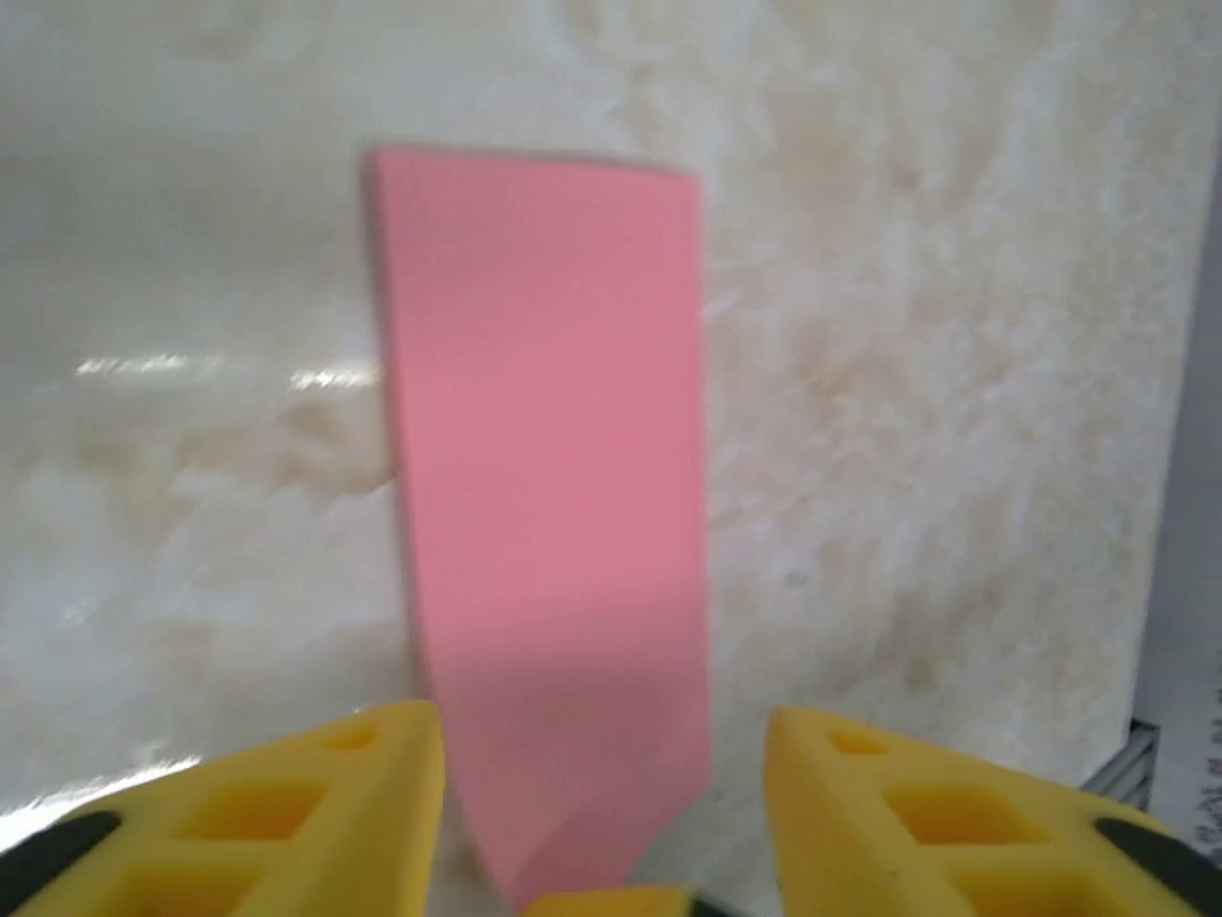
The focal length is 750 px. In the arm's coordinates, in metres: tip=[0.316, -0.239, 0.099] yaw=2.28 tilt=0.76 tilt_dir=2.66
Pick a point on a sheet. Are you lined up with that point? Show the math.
Sheet: pixel (545, 478)
Spot straight below the gripper: (330, 562)
Gap right in the image ≈ 0.056 m
Gap up in the image ≈ 0.011 m
Image right, in the arm's axes = (cos(yaw), sin(yaw)) = (cos(2.28), sin(2.28)) = (-0.651, 0.759)
Image up, in the arm's axes = (-sin(yaw), cos(yaw)) = (-0.759, -0.651)
Move = gap right × image right + gap up × image up = 0.056 × (-0.651, 0.759) + 0.011 × (-0.759, -0.651) = (-0.045, 0.035) m
Goal = tip + move = (0.316, -0.239) + (-0.045, 0.035) = (0.271, -0.204) m
Distance to move = √((-0.045)² + 0.035²) = 0.057 m
Lined up (within 0.02 m)? 0.057 ≥ 0.02, so no
